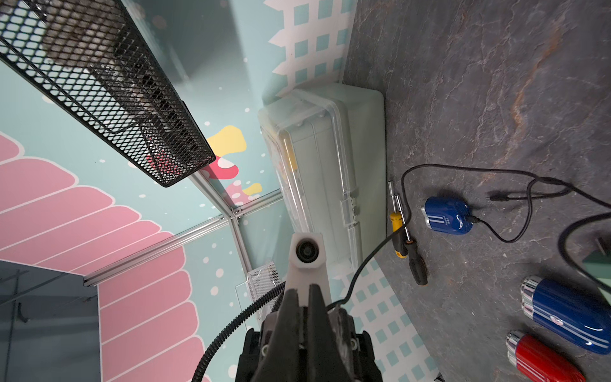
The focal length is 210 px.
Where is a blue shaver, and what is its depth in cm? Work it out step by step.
Location: (446, 212)
Edges: (445, 233), (449, 197)
Span in pixels = sqrt((449 - 445)^2 + (233 - 197)^2) = 36 px
True span ≈ 5.4 cm
Depth = focal length * true span / span in pixels = 210 * 5.4 / 36 = 31.5 cm
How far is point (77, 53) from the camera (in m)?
0.17
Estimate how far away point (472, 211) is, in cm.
32.0
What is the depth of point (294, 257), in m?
0.12
